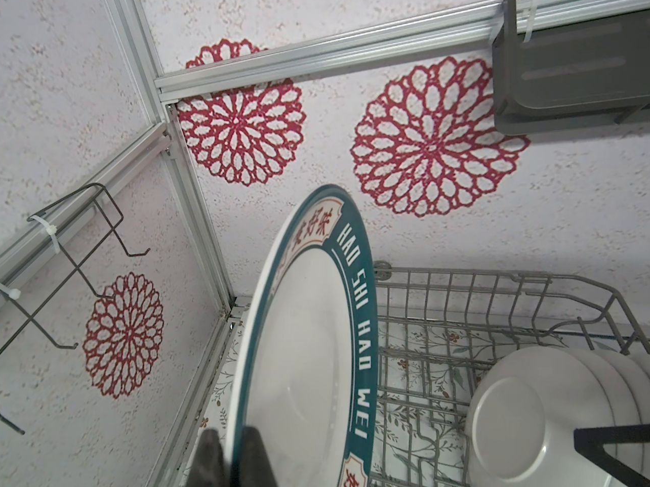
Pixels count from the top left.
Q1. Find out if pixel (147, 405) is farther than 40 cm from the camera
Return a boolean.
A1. True

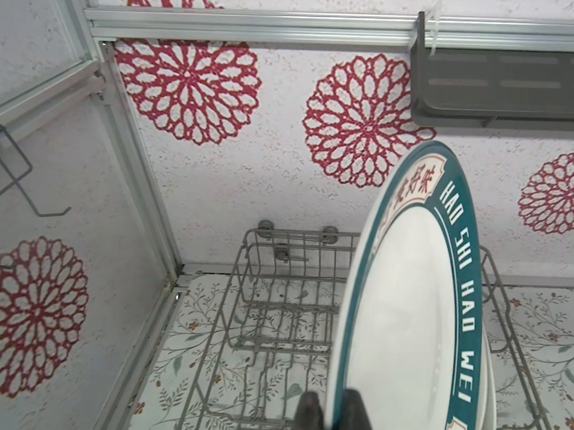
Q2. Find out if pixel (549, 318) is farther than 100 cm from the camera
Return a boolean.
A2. False

